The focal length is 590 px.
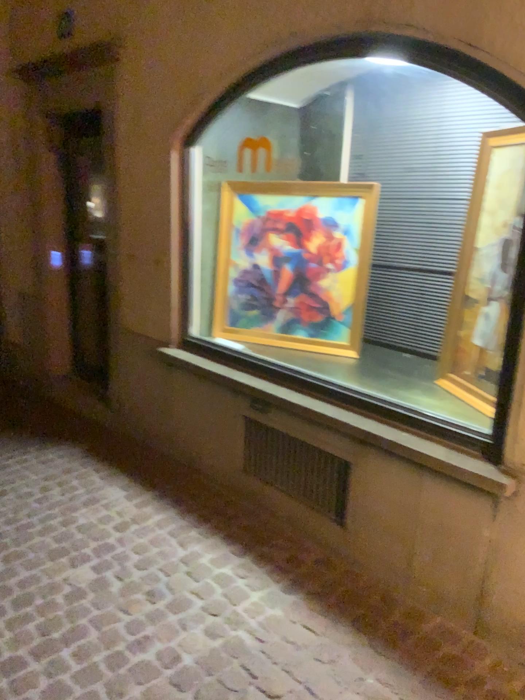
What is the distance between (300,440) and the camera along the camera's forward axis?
264 cm

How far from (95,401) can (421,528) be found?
9.11 ft

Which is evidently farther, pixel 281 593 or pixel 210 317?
pixel 210 317

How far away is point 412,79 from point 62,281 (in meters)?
2.88

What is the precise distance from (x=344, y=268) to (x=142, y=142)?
53.4 inches

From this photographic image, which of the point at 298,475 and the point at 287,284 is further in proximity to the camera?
the point at 287,284

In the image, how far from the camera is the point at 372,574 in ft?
7.95

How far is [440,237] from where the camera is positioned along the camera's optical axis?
307 centimetres

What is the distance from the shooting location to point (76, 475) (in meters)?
3.31

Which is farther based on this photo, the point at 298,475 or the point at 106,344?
the point at 106,344

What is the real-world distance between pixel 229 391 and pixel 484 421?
125 centimetres

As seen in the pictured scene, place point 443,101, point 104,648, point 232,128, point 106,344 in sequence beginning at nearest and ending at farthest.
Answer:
point 104,648
point 443,101
point 232,128
point 106,344

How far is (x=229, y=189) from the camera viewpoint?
2.96 meters

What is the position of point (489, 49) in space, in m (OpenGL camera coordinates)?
(0.72, 0.92, -1.84)

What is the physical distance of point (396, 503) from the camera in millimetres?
2309

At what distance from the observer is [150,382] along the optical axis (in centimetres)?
358

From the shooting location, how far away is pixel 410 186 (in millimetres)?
3156

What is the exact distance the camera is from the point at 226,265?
343 cm

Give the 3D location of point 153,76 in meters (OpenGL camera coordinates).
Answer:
(-0.59, 1.44, -3.17)

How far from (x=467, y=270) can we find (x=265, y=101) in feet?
5.30

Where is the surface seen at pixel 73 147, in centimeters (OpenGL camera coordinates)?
(-138, 143, -431)

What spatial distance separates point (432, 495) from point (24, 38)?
408 centimetres

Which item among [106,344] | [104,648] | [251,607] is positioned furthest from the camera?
[106,344]
